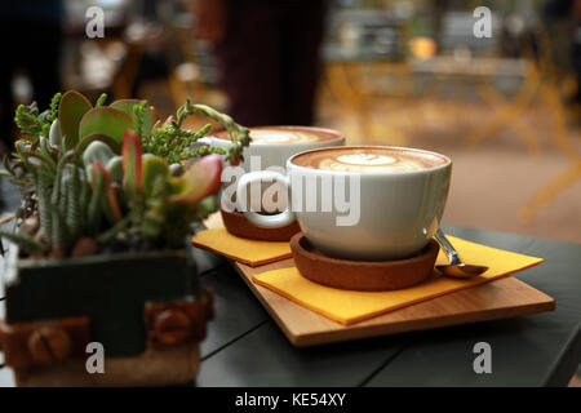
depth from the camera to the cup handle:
62.5 cm
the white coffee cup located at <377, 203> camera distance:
58.0 cm
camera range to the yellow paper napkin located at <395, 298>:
58.4 cm
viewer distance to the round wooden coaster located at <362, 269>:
59.0 cm
